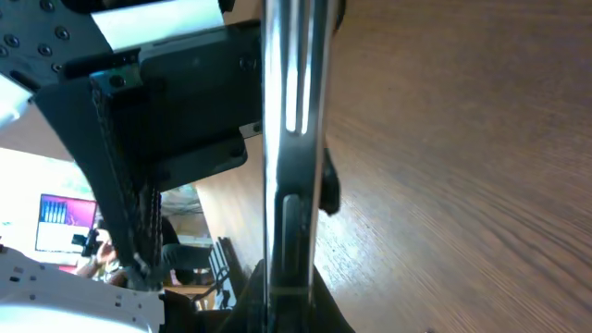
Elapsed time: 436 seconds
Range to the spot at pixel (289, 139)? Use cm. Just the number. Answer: 5.4
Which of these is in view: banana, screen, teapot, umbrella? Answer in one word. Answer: Screen
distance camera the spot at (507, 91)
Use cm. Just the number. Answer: 24.3
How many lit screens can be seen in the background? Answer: One
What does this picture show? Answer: A close-up of black and white mechanical parts and a shiny upright bar in front of a brown wood-grain surface, with a blurry room behind.
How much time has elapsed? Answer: 436 seconds
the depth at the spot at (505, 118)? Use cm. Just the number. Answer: 24.0
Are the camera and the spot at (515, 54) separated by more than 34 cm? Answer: no
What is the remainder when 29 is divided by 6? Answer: 5
